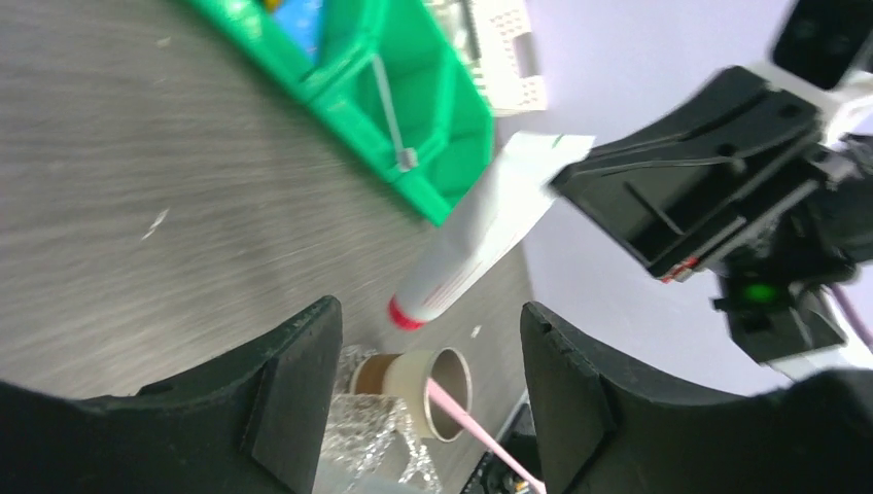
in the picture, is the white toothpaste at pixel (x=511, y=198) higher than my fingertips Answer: Yes.
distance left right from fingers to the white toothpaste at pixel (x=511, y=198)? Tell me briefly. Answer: Probably 0.033 m to the right.
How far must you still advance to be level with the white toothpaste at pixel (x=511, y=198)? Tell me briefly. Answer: 0.052 m.
